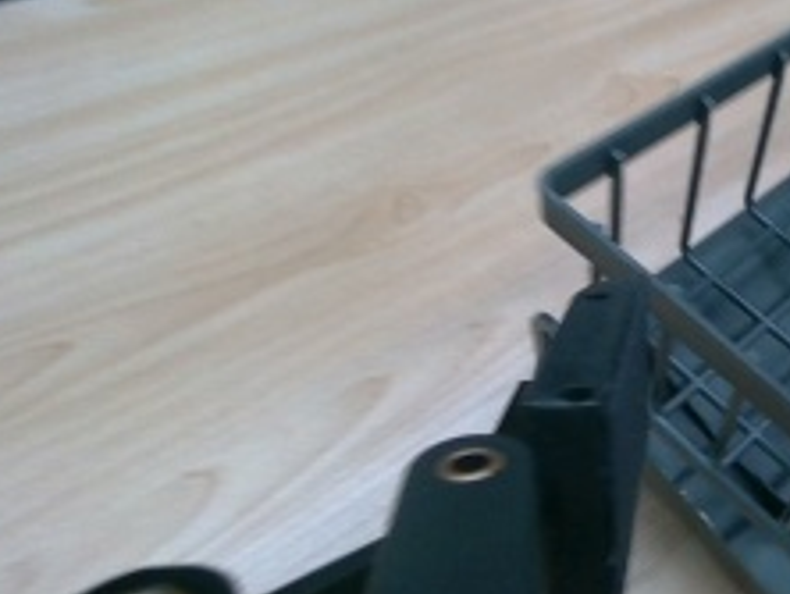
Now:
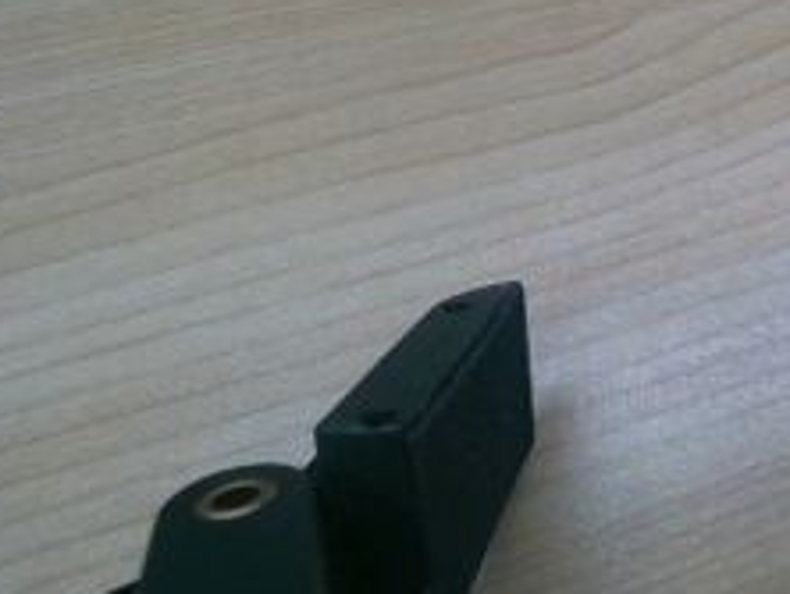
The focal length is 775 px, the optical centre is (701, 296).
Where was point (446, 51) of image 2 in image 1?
out of view
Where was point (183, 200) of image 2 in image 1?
out of view
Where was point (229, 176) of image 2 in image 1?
out of view
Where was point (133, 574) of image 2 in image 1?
on the gripper
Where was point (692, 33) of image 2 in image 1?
out of view
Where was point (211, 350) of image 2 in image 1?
out of view
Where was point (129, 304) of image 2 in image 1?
out of view
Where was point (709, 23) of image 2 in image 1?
out of view
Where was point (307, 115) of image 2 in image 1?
out of view
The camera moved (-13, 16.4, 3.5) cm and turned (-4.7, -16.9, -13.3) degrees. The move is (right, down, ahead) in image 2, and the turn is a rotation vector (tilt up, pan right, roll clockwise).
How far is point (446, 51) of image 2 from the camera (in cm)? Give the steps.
In image 1: out of view, so can't triangulate
Depth by eye ≈ 14.5 cm
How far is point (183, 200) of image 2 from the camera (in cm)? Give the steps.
In image 1: out of view, so can't triangulate
Depth by eye ≈ 12.8 cm
